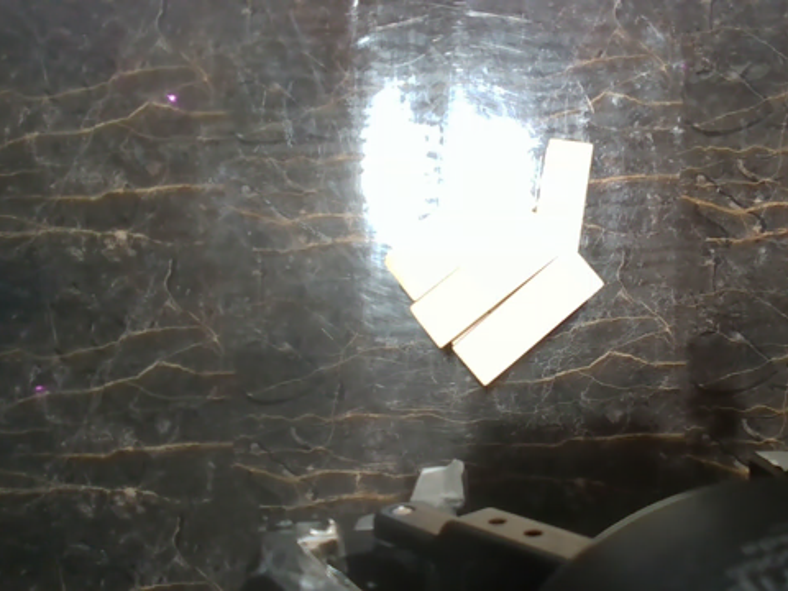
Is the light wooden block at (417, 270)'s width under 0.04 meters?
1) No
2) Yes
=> 2
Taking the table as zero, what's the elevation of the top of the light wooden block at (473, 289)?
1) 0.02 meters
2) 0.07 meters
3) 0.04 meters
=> 2
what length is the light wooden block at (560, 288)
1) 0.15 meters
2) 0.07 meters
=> 2
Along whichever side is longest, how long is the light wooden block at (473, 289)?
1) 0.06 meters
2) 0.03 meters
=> 1
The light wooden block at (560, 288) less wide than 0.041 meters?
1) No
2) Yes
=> 2
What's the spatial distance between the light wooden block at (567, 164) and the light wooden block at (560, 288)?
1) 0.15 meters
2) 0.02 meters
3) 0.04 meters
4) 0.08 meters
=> 4
